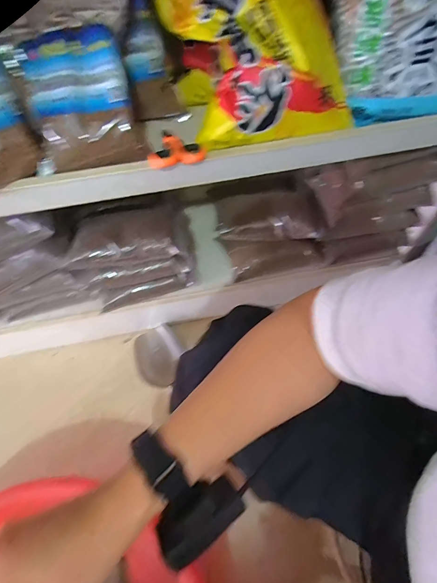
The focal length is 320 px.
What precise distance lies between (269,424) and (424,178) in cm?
59.5

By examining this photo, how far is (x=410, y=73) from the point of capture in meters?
0.437

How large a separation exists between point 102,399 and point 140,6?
0.811 metres

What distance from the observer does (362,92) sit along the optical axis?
46.8 centimetres

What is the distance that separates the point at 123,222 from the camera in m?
0.670

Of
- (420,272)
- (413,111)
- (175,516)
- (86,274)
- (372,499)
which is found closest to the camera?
(420,272)

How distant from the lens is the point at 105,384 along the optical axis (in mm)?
854

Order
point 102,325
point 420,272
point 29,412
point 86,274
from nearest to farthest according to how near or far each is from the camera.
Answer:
point 420,272
point 86,274
point 102,325
point 29,412

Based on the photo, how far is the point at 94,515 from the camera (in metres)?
0.209

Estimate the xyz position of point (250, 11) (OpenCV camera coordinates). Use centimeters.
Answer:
(4.2, -36.0, 41.1)

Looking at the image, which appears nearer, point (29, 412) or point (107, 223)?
point (107, 223)

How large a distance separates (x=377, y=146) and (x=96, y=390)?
848 mm

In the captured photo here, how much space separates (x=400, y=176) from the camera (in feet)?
2.004

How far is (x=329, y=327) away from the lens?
0.253m

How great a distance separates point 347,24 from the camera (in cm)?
42.4

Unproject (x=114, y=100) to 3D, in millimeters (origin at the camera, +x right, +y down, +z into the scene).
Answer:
(-141, -258, 435)

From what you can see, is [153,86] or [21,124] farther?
[153,86]

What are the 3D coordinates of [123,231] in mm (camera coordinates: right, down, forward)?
(-193, -122, 650)

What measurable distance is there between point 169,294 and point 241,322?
1.354ft

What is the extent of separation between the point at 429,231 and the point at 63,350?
0.951m

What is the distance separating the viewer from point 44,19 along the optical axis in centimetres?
43.0

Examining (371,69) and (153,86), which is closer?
(371,69)

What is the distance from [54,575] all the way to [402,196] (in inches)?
29.95
